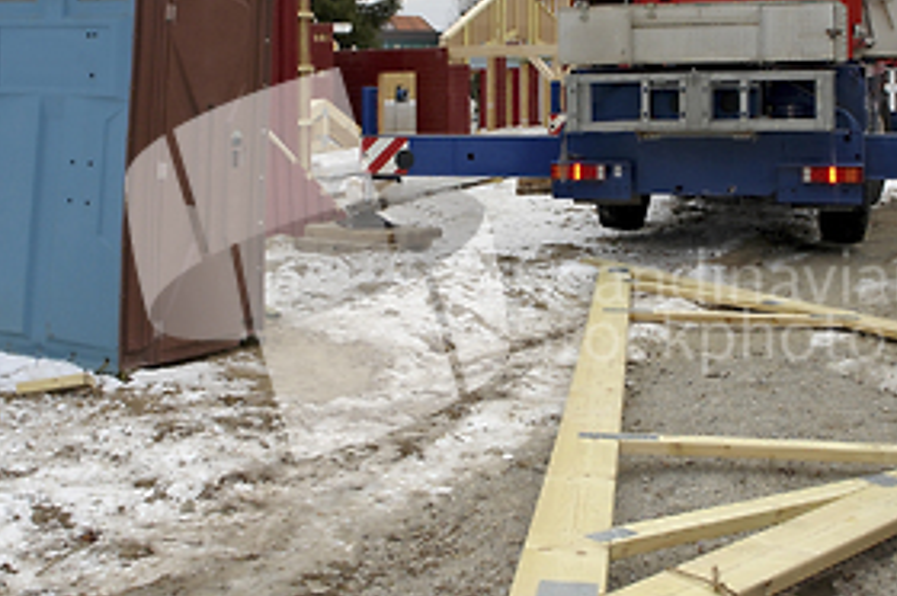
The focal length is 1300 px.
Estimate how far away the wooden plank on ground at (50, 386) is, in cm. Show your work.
Edge pixels: (14, 390), (95, 379)
Actual size ≈ 39.9 cm
Size in pixels = √((95 - 14)² + (390 - 379)²) = 82 px
Distance from the camera = focal length × actual size / size in pixels = 1300 × 39.9 / 82 = 632.6 cm
